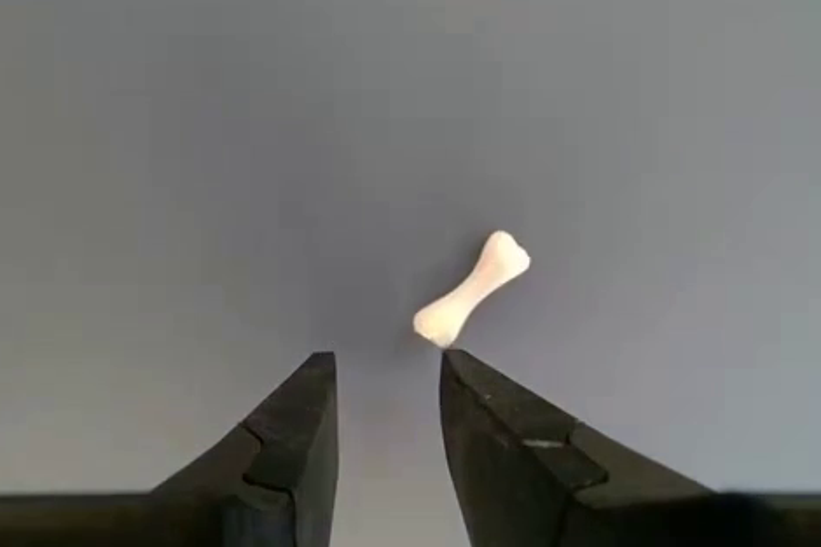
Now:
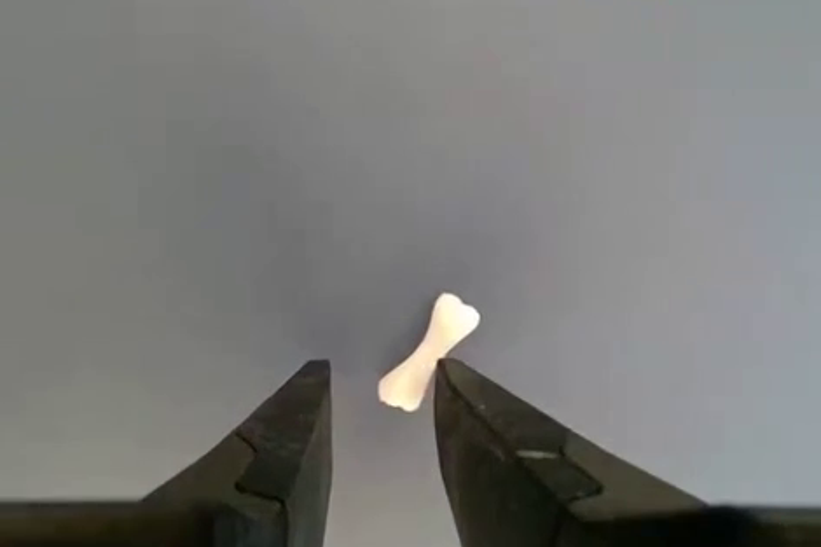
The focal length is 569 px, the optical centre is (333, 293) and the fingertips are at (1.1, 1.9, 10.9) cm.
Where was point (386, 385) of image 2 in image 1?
[422, 318]
